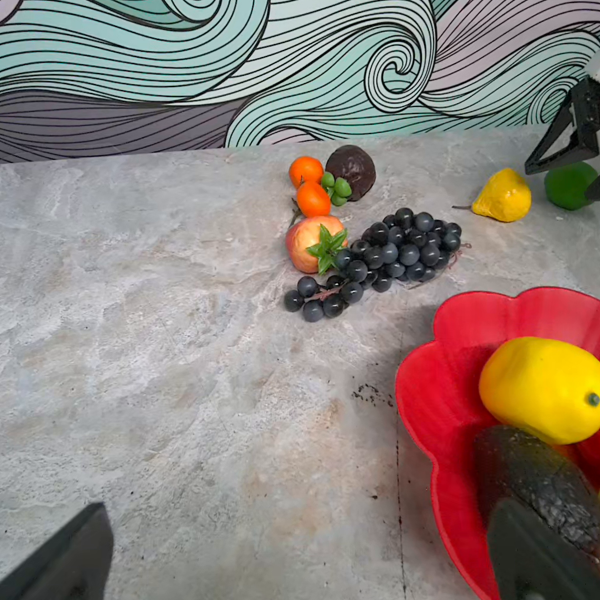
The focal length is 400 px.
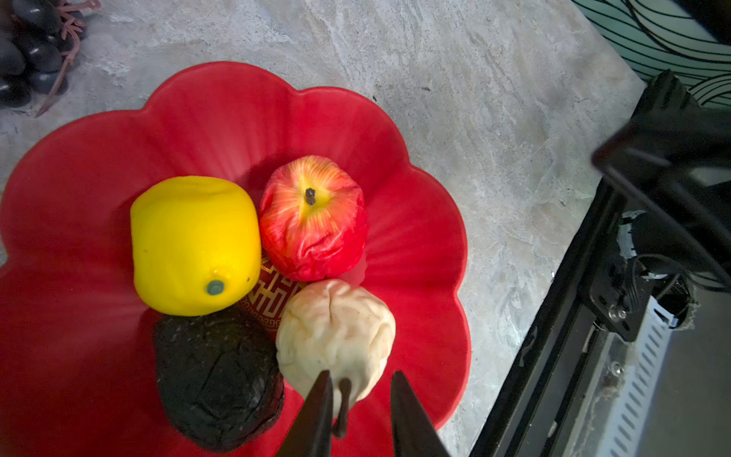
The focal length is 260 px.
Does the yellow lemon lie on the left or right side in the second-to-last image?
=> right
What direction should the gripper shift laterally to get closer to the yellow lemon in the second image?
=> left
